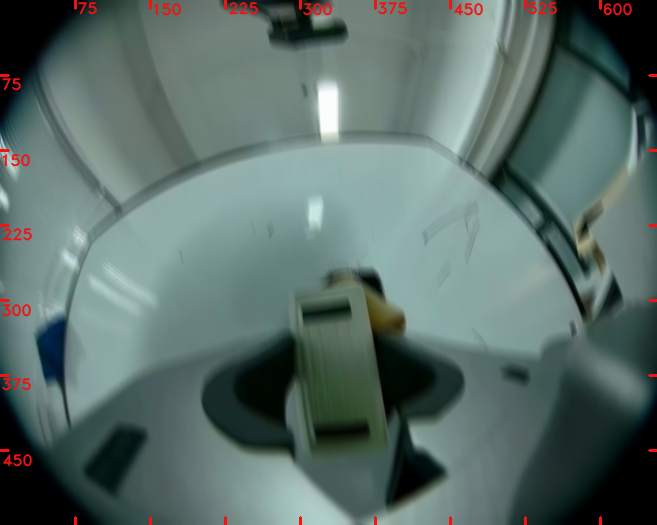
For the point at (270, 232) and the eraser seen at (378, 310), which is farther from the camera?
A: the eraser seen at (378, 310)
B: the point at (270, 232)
B
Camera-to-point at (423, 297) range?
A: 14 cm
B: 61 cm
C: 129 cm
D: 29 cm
A
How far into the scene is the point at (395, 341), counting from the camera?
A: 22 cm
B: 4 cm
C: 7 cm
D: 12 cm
C
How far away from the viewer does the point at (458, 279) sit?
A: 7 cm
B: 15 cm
B
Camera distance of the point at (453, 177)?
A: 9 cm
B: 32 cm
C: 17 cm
B
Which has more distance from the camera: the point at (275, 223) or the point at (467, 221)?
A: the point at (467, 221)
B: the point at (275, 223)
A
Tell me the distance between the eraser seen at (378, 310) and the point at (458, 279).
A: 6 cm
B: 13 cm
B
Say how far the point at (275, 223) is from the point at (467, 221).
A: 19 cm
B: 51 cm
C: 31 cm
C
